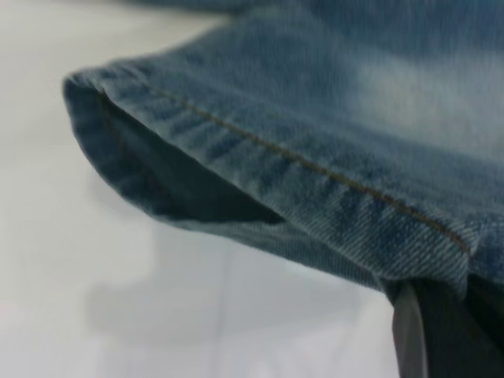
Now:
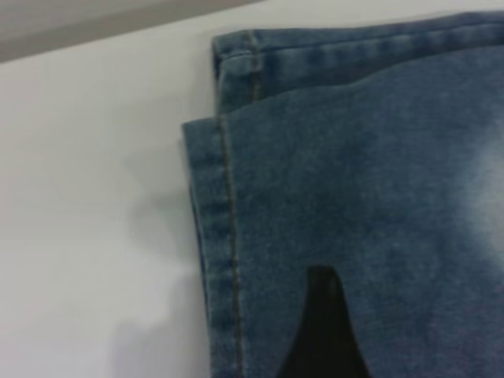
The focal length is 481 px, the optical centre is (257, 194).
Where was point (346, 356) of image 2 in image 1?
on the gripper
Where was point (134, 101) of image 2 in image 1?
out of view
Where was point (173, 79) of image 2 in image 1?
out of view
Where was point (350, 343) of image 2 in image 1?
on the gripper
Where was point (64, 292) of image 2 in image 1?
out of view
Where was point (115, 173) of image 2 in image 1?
out of view
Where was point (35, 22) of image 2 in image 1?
out of view
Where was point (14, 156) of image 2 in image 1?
out of view
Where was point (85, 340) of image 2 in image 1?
out of view
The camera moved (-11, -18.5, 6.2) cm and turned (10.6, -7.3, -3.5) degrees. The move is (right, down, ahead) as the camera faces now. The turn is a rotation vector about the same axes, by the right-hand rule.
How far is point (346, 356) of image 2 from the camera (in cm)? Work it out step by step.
Same point in image 1: it moves with the camera, so can't triangulate
Estimated depth ~ 8.6 cm
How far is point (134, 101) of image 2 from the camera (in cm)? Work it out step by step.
Same point in image 1: out of view, so can't triangulate
Estimated depth ~ 25.1 cm
